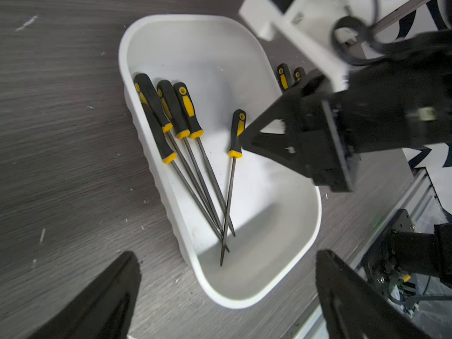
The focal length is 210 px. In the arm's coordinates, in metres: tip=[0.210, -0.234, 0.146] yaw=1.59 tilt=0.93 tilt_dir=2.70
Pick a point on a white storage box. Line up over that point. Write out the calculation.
White storage box: at (195, 50)
Spot straight below the gripper: (152, 241)
Gap right in the picture ≈ 0.024 m
Gap up in the picture ≈ 0.198 m
Picture right, in the arm's axes = (cos(yaw), sin(yaw)) = (cos(1.59), sin(1.59)) = (-0.019, 1.000)
Picture up, in the arm's axes = (-sin(yaw), cos(yaw)) = (-1.000, -0.019)
Move = gap right * picture right + gap up * picture up = 0.024 * (-0.019, 1.000) + 0.198 * (-1.000, -0.019) = (-0.198, 0.020) m
Goal = tip + move = (0.210, -0.234) + (-0.198, 0.020) = (0.012, -0.214) m
Distance to move = sqrt((-0.198)^2 + 0.020^2) = 0.199 m
Lined up before the move (within 0.02 m)? 0.199 >= 0.02, so no
